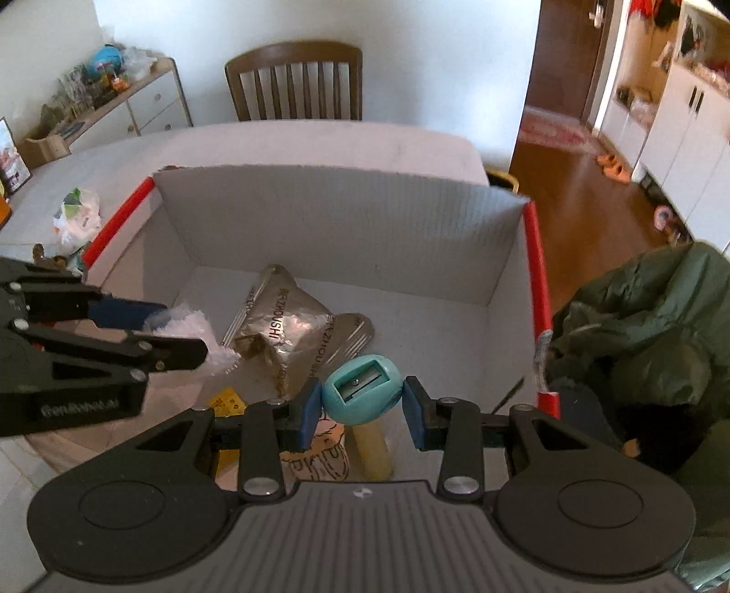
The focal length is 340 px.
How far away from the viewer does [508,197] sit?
7.23 inches

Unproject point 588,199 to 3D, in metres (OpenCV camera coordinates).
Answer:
(1.295, -0.601, 1.571)

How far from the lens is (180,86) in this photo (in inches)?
39.86

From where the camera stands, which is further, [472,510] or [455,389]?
[455,389]

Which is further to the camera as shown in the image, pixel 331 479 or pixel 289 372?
pixel 289 372

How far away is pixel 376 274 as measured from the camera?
266mm

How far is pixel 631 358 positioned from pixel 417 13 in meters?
1.083

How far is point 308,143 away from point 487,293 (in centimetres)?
32.8

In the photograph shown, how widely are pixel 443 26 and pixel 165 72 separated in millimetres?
999

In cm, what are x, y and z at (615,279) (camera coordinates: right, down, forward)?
(44.3, -4.3, 47.7)

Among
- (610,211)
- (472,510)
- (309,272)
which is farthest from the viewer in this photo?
(610,211)

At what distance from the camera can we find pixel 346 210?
0.224 m

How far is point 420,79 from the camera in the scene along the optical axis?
37.87 inches

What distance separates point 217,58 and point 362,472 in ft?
4.480

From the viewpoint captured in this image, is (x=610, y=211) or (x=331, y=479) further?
(x=610, y=211)

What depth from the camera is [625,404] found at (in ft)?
1.389

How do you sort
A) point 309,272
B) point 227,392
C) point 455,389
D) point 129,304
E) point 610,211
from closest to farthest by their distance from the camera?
point 129,304 < point 227,392 < point 455,389 < point 309,272 < point 610,211

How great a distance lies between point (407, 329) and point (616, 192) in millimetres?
2209

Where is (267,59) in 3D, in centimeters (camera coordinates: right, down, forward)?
(-30.0, -77.7, 84.4)

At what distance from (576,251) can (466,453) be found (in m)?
1.620

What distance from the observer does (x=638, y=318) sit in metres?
0.406

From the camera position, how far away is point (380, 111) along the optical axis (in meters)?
1.086

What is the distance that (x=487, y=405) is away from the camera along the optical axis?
20.4 centimetres
